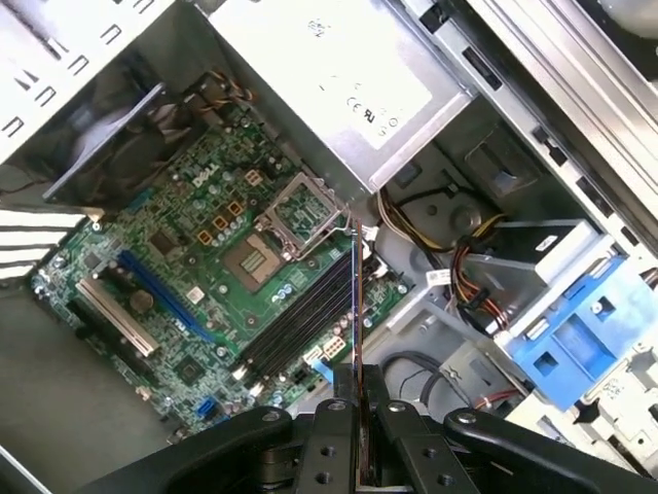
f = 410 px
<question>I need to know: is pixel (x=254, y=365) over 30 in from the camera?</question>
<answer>no</answer>
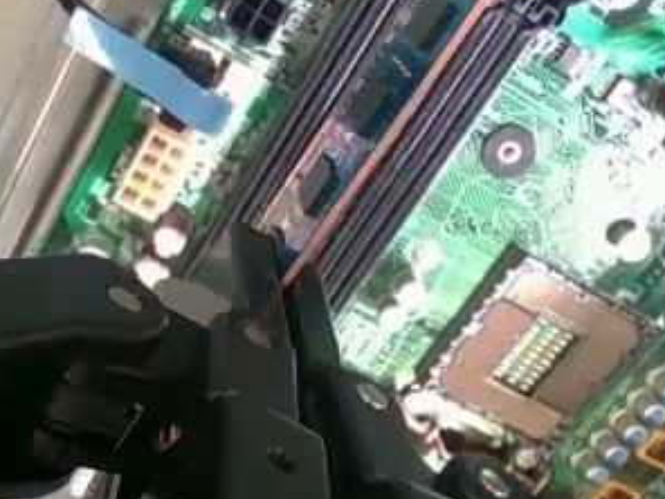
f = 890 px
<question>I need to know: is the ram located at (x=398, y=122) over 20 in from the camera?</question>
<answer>no</answer>
